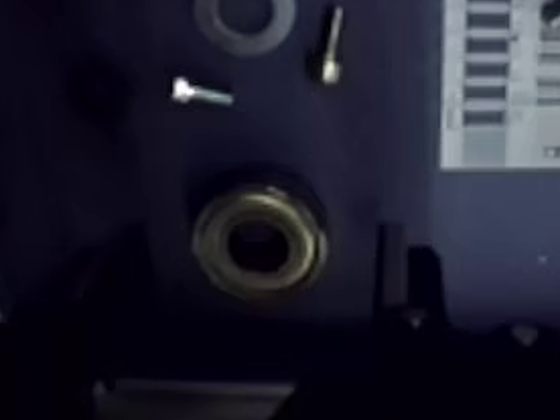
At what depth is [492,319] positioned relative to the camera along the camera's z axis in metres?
0.210

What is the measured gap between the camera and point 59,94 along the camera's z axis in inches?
7.54

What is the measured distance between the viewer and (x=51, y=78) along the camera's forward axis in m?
0.189

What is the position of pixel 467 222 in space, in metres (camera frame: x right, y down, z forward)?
(0.048, 0.003, 0.195)

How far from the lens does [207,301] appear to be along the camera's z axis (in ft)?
0.708

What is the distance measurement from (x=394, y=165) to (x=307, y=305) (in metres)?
0.047

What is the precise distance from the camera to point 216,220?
19.5 cm

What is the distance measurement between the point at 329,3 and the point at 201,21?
30 millimetres

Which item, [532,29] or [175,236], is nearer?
[532,29]

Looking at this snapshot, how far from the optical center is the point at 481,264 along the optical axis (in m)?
0.201

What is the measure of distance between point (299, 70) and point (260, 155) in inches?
0.97

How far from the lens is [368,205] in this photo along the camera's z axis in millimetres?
196

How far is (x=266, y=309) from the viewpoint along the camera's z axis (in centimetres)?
21.0

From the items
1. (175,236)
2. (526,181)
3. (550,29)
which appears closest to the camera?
(550,29)

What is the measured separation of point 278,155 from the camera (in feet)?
0.631

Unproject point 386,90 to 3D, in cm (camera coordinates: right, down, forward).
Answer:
(2.5, -2.8, 18.0)

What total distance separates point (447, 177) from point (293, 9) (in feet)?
0.187

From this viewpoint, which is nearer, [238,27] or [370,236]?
[238,27]

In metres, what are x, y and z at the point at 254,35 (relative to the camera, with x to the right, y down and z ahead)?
(-0.006, -0.040, 0.175)

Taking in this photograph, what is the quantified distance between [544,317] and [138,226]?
115mm

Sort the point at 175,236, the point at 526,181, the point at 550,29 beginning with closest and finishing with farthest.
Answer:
1. the point at 550,29
2. the point at 526,181
3. the point at 175,236

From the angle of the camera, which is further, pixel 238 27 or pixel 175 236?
pixel 175 236

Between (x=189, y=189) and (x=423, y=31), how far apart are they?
72mm
